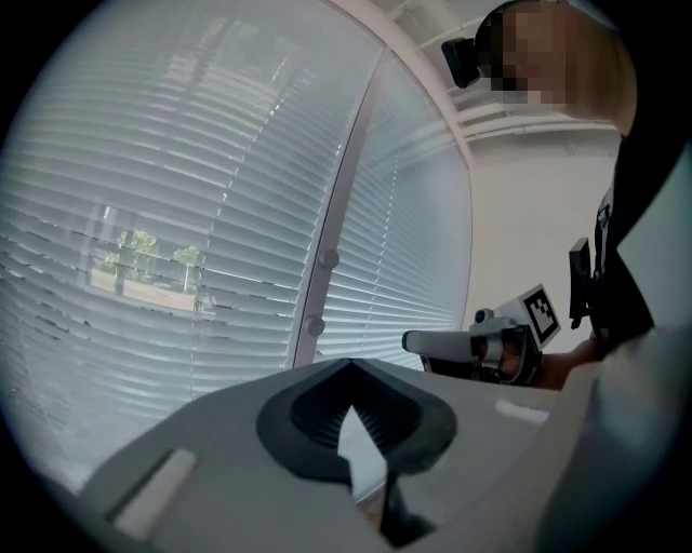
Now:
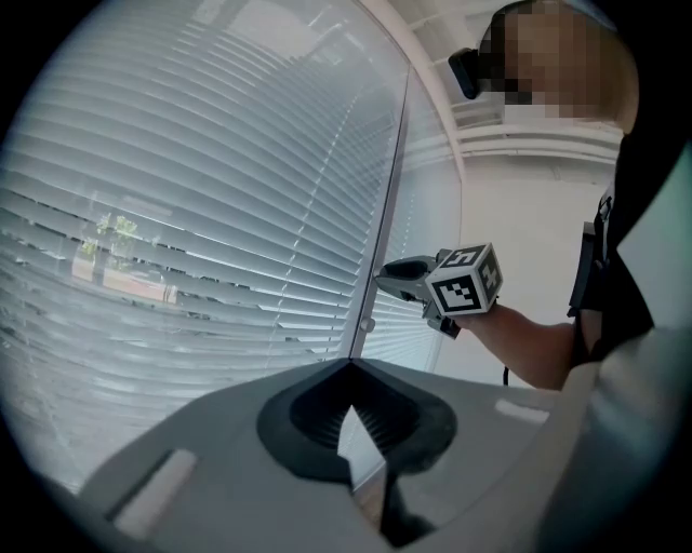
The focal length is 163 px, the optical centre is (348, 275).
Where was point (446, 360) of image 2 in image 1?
hidden
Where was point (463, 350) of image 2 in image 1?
hidden
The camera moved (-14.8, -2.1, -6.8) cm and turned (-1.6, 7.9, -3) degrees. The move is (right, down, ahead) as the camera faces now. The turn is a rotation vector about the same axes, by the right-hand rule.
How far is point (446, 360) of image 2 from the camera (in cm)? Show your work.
In image 1: hidden, so can't triangulate
Depth ≈ 102.5 cm
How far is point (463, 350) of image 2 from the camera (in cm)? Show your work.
In image 1: hidden, so can't triangulate
Depth ≈ 99.3 cm
